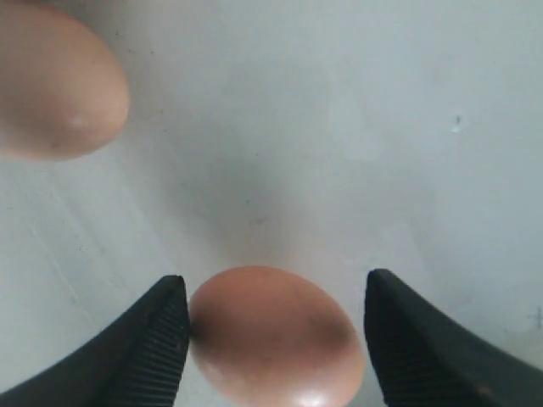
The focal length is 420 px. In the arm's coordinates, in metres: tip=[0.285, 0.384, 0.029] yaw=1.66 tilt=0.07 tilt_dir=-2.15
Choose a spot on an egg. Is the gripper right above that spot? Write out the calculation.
Egg: pixel (274, 342)
Where the gripper would land: (275, 304)
Offset right in the picture ≈ 0.001 m
Offset up in the picture ≈ -0.004 m
Picture right, in the arm's axes = (cos(yaw), sin(yaw)) = (cos(1.66), sin(1.66)) = (-0.089, 0.996)
Picture up, in the arm's axes = (-sin(yaw), cos(yaw)) = (-0.996, -0.089)
Move = offset right × picture right + offset up × picture up = 0.001 × (-0.089, 0.996) + (-0.004) × (-0.996, -0.089) = (0.004, 0.001) m
Goal = tip + move = (0.285, 0.384) + (0.004, 0.001) = (0.289, 0.385) m
Length of the move = √(0.004² + 0.001²) = 0.004 m
Lined up (within 0.02 m)? 0.004 < 0.02, so yes
